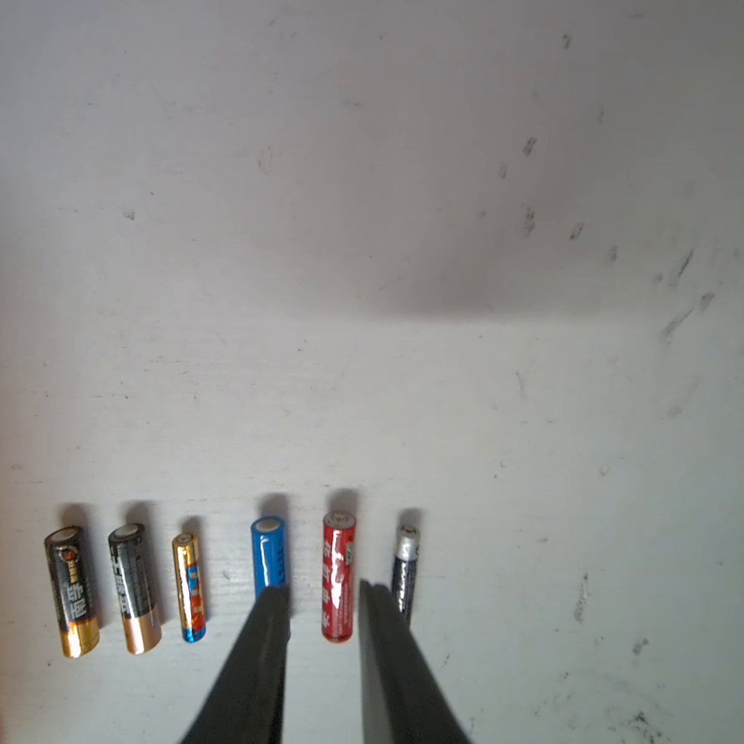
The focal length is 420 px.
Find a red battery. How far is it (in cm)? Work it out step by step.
Position in the image: (338, 553)
Edges: (337, 642), (338, 510)
Apparent size = sqrt((338 - 337)**2 + (642 - 510)**2) = 132 px
Actual size ~ 5.0 cm
Depth = focal length * actual size / apparent size = 420 * 5.0 / 132 = 15.9 cm
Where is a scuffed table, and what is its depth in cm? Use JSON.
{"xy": [497, 322], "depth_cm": 15.9}
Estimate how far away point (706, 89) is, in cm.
14.5
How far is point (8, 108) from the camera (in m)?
0.153
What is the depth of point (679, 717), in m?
0.182
